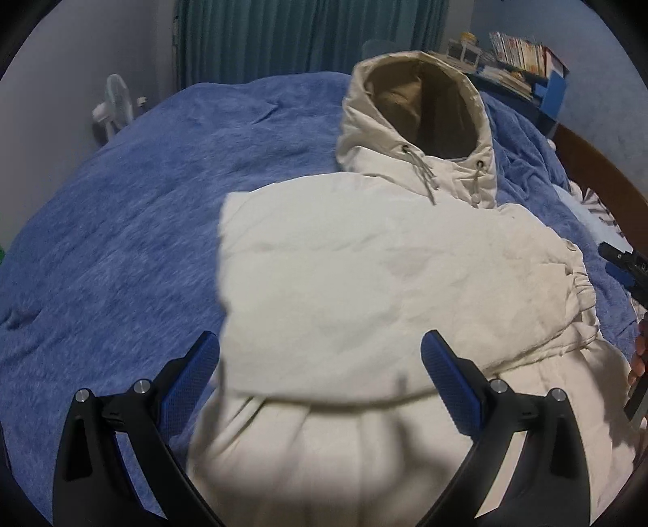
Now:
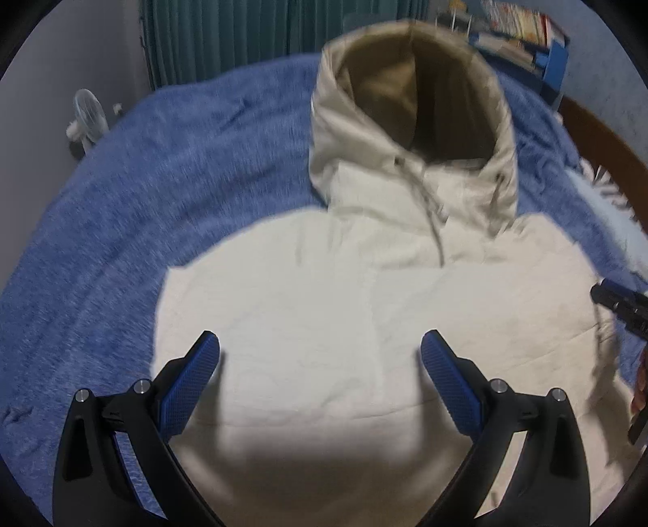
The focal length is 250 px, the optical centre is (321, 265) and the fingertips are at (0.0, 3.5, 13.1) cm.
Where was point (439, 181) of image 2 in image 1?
[434, 163]
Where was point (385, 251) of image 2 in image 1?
[394, 196]
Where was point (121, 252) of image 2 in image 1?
[173, 188]
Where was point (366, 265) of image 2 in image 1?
[381, 201]
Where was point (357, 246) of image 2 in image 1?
[376, 190]
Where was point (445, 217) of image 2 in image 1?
[437, 184]
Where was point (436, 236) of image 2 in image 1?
[431, 194]
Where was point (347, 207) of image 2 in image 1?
[366, 173]
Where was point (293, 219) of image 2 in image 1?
[326, 176]
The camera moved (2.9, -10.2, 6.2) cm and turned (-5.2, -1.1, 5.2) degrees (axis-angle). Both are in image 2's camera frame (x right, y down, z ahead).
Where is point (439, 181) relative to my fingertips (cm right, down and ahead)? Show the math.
In image 1: (434, 163)
Lens distortion: too large to triangulate
Depth by eye ≈ 23.8 cm
Right of the camera ≈ 12.8 cm
Down from the camera ≈ -9.1 cm
From the fingertips = (right, down, depth) − fingertips = (12.8, -9.1, 23.8) − (0.0, 3.5, 13.1) = (12.8, -12.6, 10.7) cm
Would closing now pinch that exact spot? no
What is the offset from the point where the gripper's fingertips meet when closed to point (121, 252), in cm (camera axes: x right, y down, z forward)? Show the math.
In image 1: (173, 188)
Lens distortion: too large to triangulate
Depth by eye ≈ 21.8 cm
Right of the camera ≈ -22.9 cm
Down from the camera ≈ -1.5 cm
From the fingertips = (right, down, depth) − fingertips = (-22.9, -1.5, 21.8) − (0.0, 3.5, 13.1) = (-22.9, -5.0, 8.7) cm
Would closing now pinch that exact spot? no
